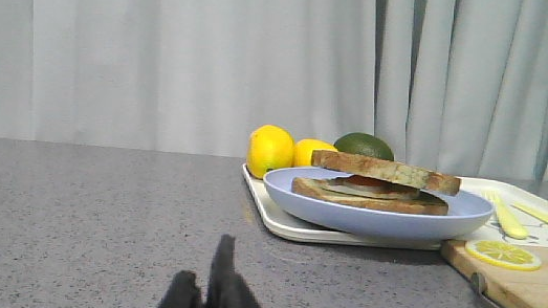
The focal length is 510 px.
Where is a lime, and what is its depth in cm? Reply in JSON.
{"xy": [357, 143], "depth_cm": 67.1}
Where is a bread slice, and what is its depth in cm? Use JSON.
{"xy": [397, 173], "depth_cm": 48.7}
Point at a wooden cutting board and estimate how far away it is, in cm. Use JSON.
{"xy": [521, 291], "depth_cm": 37.4}
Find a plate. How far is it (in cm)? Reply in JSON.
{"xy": [456, 225], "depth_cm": 43.8}
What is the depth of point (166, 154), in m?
0.785
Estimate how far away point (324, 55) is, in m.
0.770
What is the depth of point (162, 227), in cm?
48.2
